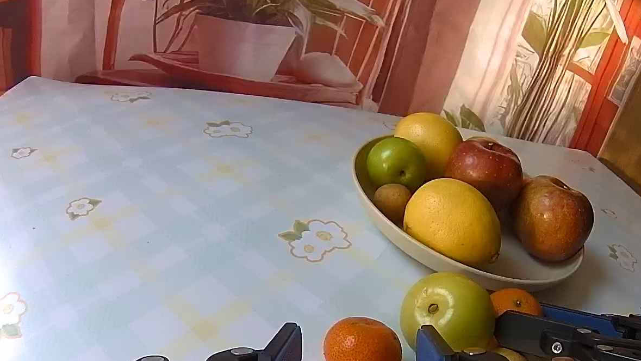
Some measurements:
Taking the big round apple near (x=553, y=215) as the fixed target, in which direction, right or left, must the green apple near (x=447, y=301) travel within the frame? right
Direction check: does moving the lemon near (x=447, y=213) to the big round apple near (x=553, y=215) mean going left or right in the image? right
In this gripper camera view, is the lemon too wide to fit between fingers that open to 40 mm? Yes
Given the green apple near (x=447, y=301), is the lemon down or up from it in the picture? up
